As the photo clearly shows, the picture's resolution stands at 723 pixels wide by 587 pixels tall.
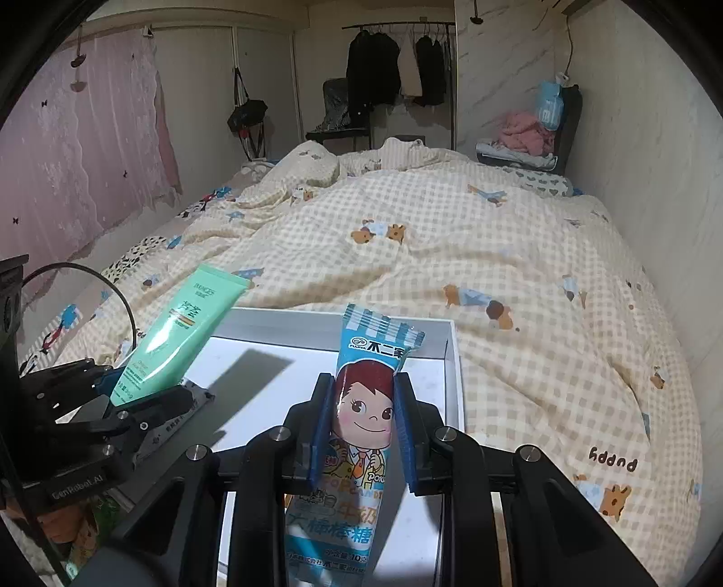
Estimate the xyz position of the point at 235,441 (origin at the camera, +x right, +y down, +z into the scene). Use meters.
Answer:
(-0.087, 0.089, 0.157)

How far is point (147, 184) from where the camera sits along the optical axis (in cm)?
109.1

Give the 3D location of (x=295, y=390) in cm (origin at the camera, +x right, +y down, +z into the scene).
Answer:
(-5.2, 6.1, 19.8)

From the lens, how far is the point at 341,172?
2.700 ft

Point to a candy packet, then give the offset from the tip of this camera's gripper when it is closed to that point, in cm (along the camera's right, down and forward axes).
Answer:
(362, 407), offset (-0.2, 0.3, -2.1)

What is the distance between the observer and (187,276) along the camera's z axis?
42.9 centimetres

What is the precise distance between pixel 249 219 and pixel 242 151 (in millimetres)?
1684

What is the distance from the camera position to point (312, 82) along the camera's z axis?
1950 millimetres

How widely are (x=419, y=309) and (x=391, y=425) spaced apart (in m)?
0.17

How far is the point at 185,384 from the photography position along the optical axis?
17.7cm

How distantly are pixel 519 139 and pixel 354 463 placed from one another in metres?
1.48

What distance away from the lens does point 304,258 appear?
0.33 meters

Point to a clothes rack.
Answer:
[398,59]

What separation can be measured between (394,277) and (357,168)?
2.329 feet

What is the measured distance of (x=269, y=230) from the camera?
441 millimetres

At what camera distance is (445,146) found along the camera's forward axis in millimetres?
2037

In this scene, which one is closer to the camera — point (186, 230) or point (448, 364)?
point (448, 364)

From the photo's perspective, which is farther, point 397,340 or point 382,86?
point 382,86

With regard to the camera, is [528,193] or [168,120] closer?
[528,193]

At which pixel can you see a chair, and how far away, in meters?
[339,113], 1.911 meters
